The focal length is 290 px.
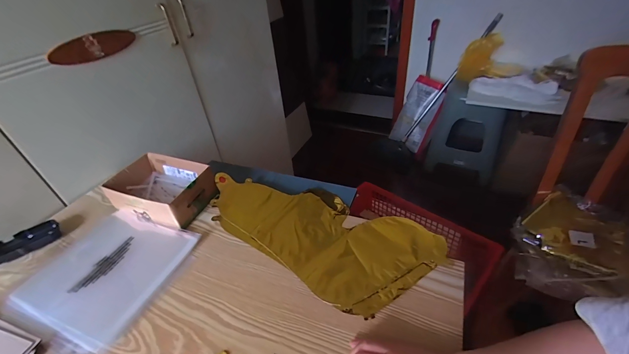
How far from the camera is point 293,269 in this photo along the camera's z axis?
46.8cm

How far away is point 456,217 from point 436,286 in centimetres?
163.6

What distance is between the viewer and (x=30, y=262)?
0.530 metres

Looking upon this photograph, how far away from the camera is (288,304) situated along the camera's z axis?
42.4cm

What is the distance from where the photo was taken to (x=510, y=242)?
1.433m

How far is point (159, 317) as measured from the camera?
425mm

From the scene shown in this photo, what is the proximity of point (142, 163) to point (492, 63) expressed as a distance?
2.551 m

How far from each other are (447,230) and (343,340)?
2.063ft

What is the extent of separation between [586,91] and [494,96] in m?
1.091

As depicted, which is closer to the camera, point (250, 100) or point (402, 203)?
point (402, 203)

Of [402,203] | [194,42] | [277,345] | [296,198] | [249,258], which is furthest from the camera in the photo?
[402,203]

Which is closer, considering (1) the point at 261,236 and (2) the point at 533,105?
(1) the point at 261,236

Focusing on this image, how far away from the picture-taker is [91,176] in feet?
2.281

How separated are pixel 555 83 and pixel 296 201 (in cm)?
199.6

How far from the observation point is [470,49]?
2.033 m

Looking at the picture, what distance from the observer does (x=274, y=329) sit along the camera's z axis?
398 millimetres

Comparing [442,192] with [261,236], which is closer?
[261,236]

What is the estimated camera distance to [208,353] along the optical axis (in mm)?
379

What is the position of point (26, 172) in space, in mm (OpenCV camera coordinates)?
(-591, -9, 592)

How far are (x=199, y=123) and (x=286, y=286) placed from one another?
70.0 cm

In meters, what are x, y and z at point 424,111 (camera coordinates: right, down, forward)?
(0.800, -0.478, 2.107)

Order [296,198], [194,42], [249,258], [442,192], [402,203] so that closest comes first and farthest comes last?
[249,258] < [296,198] < [194,42] < [402,203] < [442,192]

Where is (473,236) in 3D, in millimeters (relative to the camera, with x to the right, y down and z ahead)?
(451, 167, 816)
